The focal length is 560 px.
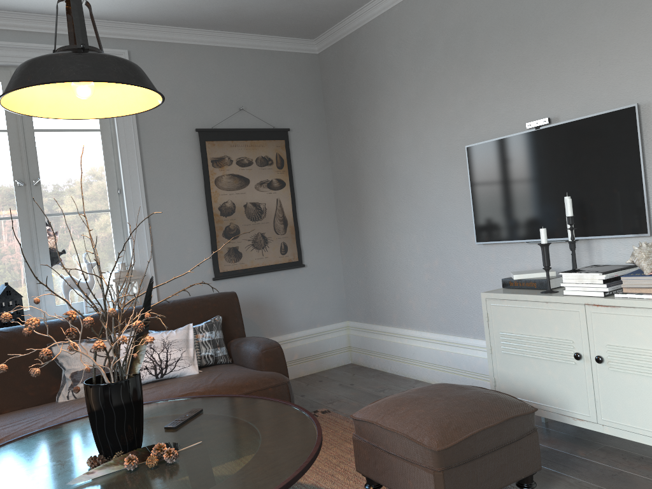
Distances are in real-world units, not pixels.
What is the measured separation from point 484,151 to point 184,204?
84.6 inches

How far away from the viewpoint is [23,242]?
3626mm

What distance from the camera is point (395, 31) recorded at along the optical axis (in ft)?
13.0

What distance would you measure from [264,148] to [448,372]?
219cm

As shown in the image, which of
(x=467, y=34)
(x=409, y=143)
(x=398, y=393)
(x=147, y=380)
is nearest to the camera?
(x=398, y=393)

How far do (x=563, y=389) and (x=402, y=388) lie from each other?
1.58 metres

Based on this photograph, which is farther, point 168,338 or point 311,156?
point 311,156

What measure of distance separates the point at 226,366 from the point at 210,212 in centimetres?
135

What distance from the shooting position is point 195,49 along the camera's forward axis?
4.24 metres

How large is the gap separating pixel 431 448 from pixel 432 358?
205 cm

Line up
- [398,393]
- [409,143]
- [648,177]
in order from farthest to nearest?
[409,143], [648,177], [398,393]

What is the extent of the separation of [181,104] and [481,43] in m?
2.16

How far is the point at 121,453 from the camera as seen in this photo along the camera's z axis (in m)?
1.80

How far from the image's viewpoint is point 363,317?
4670 mm

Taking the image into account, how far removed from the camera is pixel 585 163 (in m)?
2.81

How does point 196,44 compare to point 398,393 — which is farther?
point 196,44

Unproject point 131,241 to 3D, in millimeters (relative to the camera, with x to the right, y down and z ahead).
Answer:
(-1354, 6, 3929)

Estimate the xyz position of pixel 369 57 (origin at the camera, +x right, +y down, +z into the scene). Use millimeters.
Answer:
(327, -1372, 4228)

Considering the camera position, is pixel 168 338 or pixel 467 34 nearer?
pixel 168 338

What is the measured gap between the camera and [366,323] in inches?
182

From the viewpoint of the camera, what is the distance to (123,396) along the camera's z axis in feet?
5.92

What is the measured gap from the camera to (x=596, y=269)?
2478mm

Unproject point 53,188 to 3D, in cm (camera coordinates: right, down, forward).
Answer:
(-181, -35, 374)
